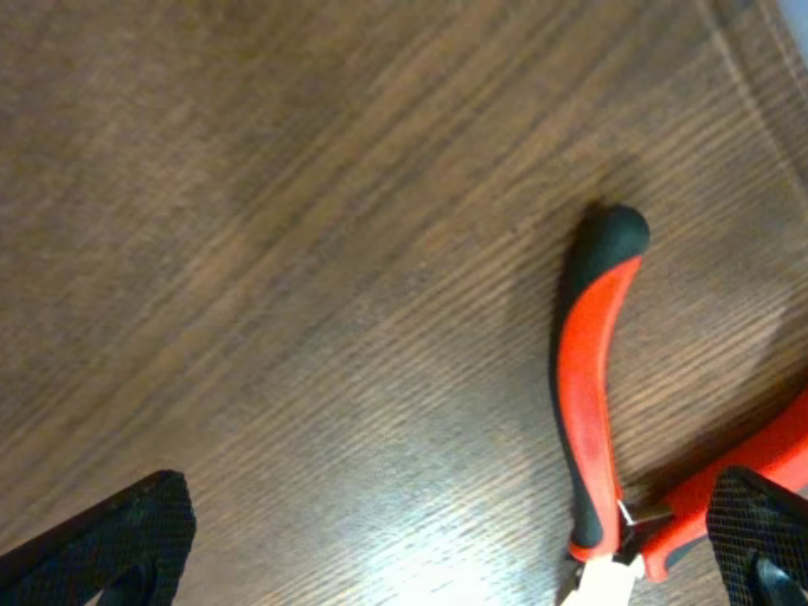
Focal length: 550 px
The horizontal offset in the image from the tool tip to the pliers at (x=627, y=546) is 4.4 centimeters right.
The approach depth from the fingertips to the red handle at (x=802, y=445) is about 2.1 centimeters.
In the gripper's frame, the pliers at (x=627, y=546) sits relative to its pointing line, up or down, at 4.1 centimeters down.
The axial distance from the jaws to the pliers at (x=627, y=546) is 2.4 centimeters.
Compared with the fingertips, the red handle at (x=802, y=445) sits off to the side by 7.6 centimeters right.
